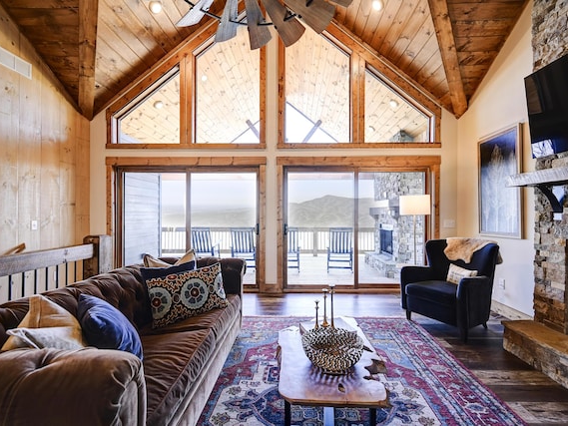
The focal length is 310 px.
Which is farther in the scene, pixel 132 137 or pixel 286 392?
pixel 132 137

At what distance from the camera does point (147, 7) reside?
406 cm

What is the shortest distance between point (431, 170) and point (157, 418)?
4.85 metres

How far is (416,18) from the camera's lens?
397cm

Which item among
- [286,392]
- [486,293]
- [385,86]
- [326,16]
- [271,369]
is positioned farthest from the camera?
[385,86]

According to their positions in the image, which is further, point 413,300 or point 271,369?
point 413,300

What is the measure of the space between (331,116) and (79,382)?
189 inches

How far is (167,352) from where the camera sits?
1776mm

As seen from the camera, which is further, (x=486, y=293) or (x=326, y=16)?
(x=486, y=293)

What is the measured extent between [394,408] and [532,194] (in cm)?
274

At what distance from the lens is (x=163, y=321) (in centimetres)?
228

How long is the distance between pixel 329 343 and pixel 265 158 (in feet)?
11.6

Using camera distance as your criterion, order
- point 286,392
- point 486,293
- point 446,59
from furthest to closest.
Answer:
point 446,59 → point 486,293 → point 286,392

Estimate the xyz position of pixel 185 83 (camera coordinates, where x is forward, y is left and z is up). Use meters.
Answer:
(5.01, 1.58, 2.08)

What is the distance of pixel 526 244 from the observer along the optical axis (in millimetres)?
3381

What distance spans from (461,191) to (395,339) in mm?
2844

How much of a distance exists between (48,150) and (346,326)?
4365 mm

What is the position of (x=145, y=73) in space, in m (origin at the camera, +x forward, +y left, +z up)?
(4.96, 2.19, 2.21)

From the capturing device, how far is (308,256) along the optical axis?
5196 mm

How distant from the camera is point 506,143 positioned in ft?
12.2

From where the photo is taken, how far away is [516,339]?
2.70m

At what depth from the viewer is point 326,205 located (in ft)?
16.6

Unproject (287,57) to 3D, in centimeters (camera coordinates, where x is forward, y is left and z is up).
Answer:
(499, -7, 250)
